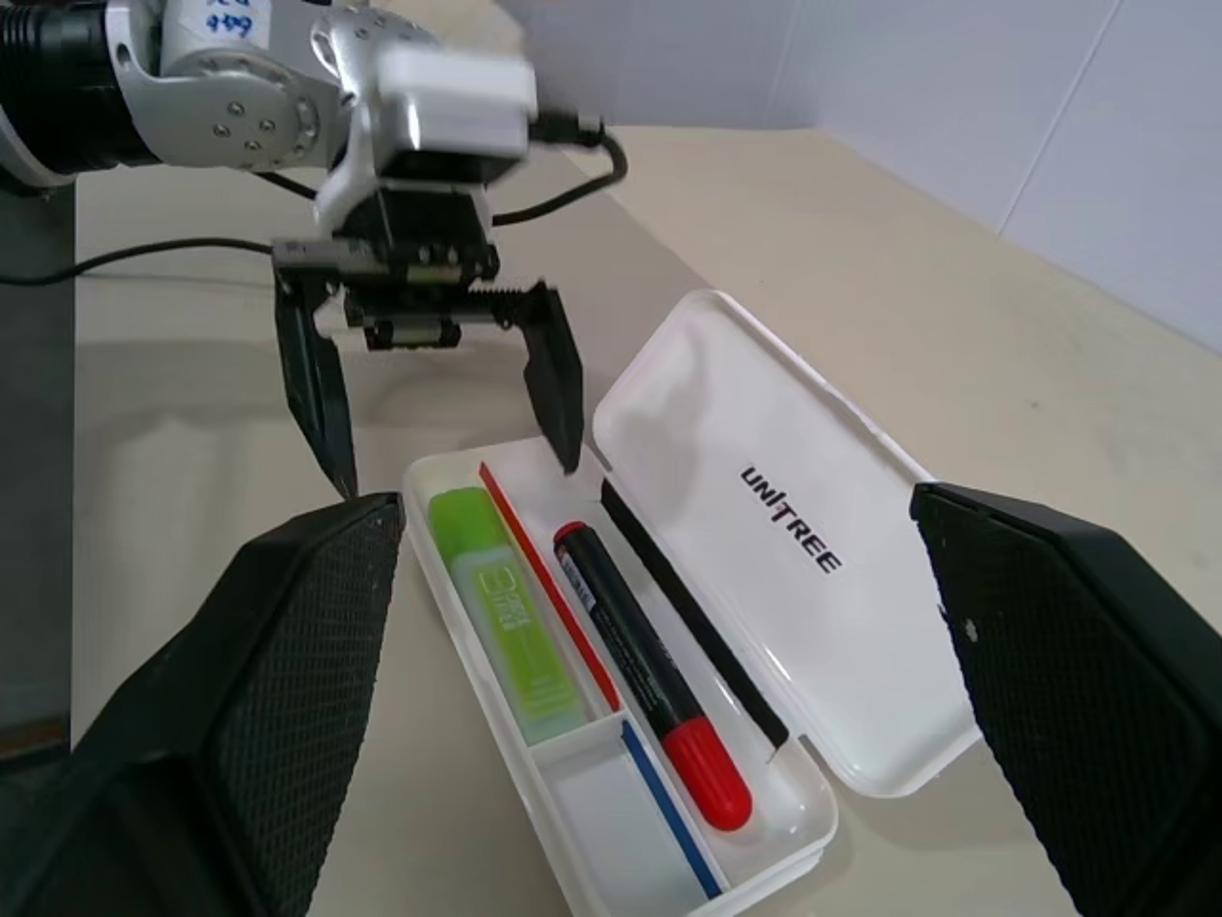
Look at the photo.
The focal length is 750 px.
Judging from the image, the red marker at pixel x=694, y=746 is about 5.1 inches long.
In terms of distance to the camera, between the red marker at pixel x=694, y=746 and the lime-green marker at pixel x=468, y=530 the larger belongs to the lime-green marker.
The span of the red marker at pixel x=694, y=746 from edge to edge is 0.7 inches.
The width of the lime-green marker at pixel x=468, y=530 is 0.9 inches.
